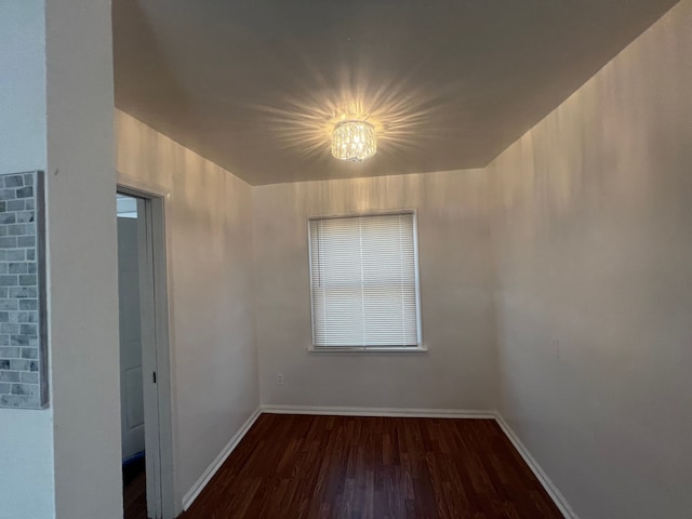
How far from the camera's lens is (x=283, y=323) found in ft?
10.8

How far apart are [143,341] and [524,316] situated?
2.71 meters

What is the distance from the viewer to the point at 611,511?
149 centimetres

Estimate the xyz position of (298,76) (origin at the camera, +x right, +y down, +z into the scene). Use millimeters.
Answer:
(-217, -845, 1419)

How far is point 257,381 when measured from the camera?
3.28 m

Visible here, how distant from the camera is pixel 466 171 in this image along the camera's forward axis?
3070 millimetres

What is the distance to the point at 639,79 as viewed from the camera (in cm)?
128

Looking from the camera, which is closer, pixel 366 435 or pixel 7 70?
pixel 7 70

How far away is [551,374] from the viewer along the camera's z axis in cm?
198

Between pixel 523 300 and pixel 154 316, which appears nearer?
pixel 154 316

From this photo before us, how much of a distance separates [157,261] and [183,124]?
0.86 m

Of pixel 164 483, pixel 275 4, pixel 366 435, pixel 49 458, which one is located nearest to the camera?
pixel 49 458

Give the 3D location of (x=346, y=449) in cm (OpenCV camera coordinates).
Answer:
(0, 160, 259)

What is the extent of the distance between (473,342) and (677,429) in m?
1.89

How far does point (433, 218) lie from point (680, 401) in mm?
2210

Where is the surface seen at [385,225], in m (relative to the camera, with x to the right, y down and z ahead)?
(0.41, -0.35, 3.19)

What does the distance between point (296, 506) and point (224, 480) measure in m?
0.64

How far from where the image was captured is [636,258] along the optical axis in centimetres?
132

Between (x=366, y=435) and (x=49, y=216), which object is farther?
(x=366, y=435)

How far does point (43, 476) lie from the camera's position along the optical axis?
2.08 ft

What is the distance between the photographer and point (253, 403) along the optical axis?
3.17 meters

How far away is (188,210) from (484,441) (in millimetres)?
3045

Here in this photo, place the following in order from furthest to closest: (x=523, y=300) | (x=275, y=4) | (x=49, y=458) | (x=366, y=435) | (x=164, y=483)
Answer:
(x=366, y=435) > (x=523, y=300) > (x=164, y=483) > (x=275, y=4) > (x=49, y=458)
